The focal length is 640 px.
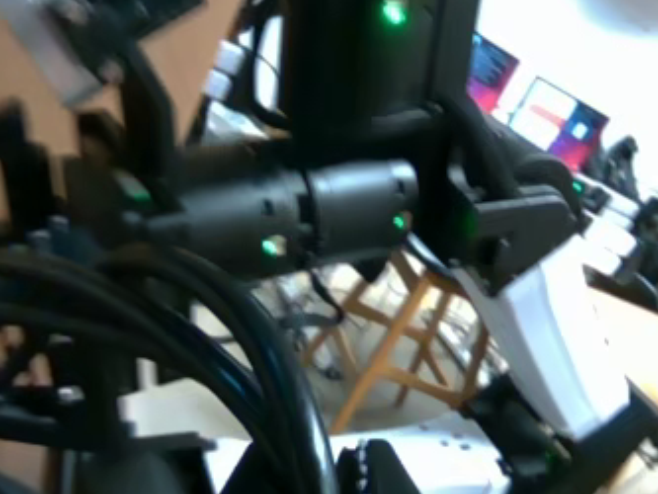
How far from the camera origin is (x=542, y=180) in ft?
0.888

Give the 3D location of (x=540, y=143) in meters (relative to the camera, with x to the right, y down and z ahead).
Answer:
(1.031, -0.506, 3.132)

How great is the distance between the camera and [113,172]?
20.4cm

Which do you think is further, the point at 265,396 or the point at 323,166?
the point at 323,166

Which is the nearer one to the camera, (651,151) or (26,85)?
(26,85)

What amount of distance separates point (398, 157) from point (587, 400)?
0.244 m

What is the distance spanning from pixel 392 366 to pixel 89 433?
6.855 feet

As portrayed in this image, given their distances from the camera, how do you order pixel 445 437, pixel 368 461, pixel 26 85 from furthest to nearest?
pixel 26 85, pixel 445 437, pixel 368 461

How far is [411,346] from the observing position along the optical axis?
2.434m

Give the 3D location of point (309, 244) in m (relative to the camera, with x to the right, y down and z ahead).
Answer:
(-0.007, -0.001, 0.242)

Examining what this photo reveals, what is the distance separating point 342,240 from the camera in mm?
249

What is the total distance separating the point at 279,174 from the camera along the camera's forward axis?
0.234 metres

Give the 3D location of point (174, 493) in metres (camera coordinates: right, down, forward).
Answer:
(-0.079, 0.127, 0.329)

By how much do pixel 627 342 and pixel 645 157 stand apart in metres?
3.924

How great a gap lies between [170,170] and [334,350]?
2.257m

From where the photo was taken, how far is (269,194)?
0.229 metres

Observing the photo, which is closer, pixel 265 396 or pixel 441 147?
pixel 265 396

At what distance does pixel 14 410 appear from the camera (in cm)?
17.5

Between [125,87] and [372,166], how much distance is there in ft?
0.323

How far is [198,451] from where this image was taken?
0.355 m

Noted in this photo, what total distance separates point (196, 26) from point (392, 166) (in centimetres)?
60.2

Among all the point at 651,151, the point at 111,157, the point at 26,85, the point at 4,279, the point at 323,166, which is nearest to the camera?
the point at 4,279

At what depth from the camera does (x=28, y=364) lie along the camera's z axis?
176mm
